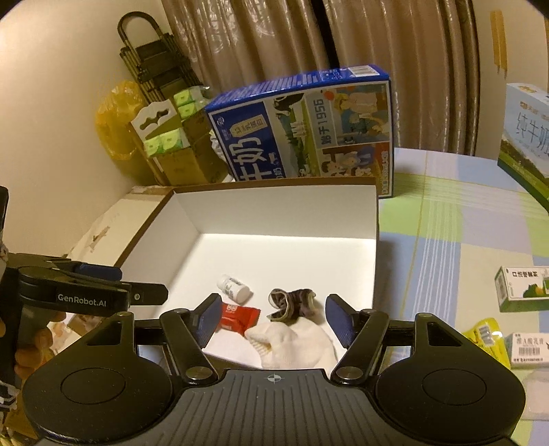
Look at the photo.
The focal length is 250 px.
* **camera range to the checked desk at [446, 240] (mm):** 340
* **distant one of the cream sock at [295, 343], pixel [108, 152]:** pixel [108, 152]
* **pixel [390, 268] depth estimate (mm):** 342
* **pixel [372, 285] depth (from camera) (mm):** 329
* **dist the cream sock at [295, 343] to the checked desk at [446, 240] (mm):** 282
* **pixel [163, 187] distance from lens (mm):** 1382
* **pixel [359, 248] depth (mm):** 379
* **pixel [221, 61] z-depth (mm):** 1453
